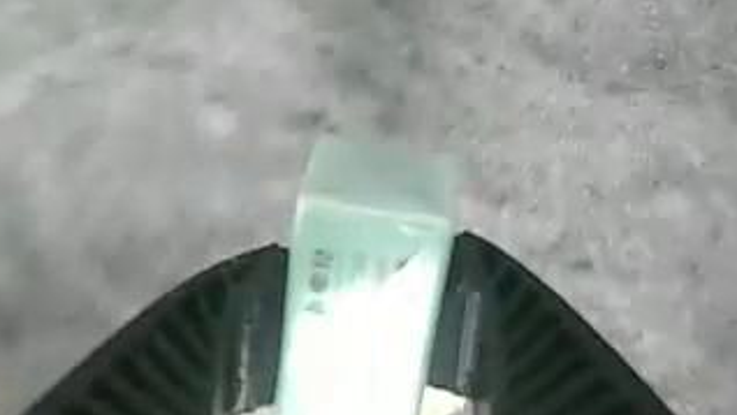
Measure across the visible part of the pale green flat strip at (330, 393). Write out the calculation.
Real size: about 1.7 cm
Edges: (277, 383), (421, 410)
Apparent size = sqrt((421 - 277)^2 + (410 - 383)^2) = 147 px
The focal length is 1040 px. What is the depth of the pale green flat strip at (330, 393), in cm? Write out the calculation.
Depth = focal length * real size / apparent size = 1040 * 1.7 / 147 = 12.0 cm
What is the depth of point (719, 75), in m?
0.171
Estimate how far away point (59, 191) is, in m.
0.184
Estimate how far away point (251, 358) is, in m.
0.112
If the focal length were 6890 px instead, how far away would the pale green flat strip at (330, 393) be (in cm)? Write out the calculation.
Depth = focal length * real size / apparent size = 6890 * 1.7 / 147 = 79.7 cm
